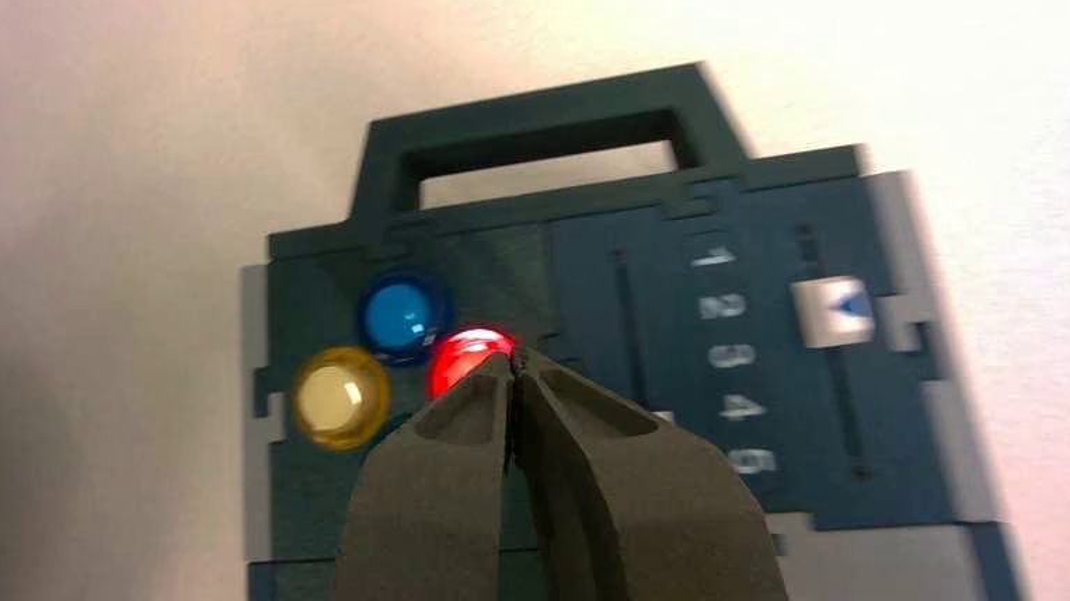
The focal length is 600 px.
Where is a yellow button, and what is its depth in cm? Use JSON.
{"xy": [342, 384], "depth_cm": 18.7}
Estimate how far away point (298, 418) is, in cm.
19.1
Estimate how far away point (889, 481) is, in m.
0.160
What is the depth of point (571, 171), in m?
0.287
